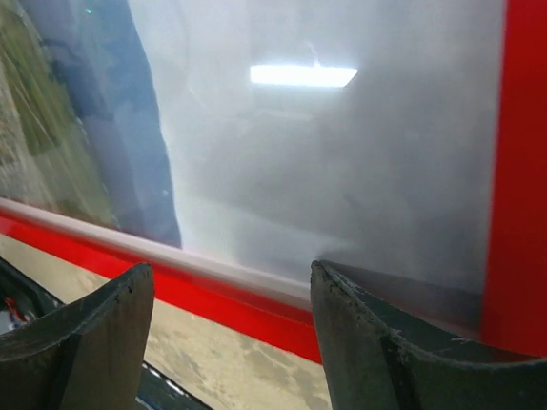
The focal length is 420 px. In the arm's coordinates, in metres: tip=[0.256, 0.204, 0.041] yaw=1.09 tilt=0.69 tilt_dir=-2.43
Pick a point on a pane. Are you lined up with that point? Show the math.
Pane: at (235, 111)
Spot straight below the gripper: (271, 236)
Error right in the image ≈ -0.016 m
Error up in the image ≈ 0.050 m
Image right, in the arm's axes = (cos(yaw), sin(yaw)) = (cos(1.09), sin(1.09)) = (0.462, 0.887)
Image up, in the arm's axes = (-sin(yaw), cos(yaw)) = (-0.887, 0.462)
Move = error right · image right + error up · image up = -0.016 · (0.462, 0.887) + 0.050 · (-0.887, 0.462) = (-0.052, 0.009) m
Goal = tip + move = (0.256, 0.204) + (-0.052, 0.009) = (0.204, 0.213) m
Length of the move = √((-0.052)² + 0.009²) = 0.053 m
Lined up (within 0.02 m)? 0.053 ≥ 0.02, so no
